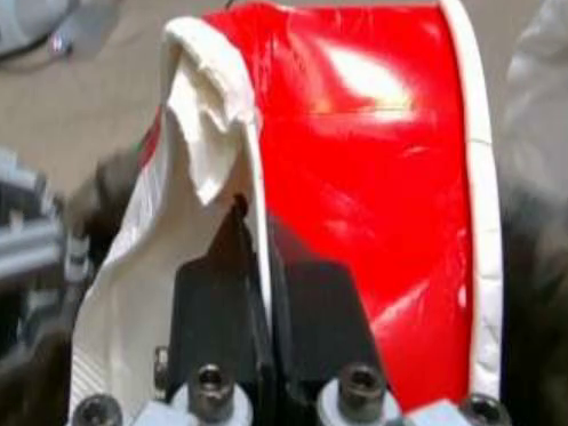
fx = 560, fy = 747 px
What's the range from the camera to the point at 237,178? Round it. Reply in plain English.
The point at 237,178 appears at a camera distance of 14 centimeters.
What's the range from the camera to the point at 136,113? Round it. Reply in plain English.
The point at 136,113 appears at a camera distance of 129 centimeters.
What's the range from the camera to the point at 152,30? Round it. Reply in plain English.
The point at 152,30 appears at a camera distance of 163 centimeters.
